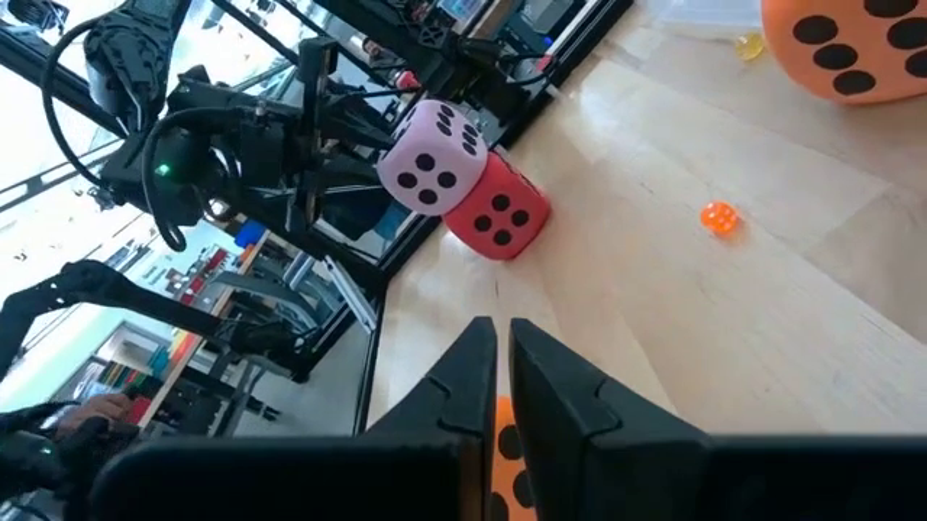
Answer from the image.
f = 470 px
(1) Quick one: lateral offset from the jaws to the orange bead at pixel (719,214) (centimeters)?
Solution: 13.9 centimeters right
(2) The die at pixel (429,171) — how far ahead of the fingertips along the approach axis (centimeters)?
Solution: 33.1 centimeters
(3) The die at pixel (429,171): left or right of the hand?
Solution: Left
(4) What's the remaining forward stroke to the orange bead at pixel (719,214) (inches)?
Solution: 6.6 inches
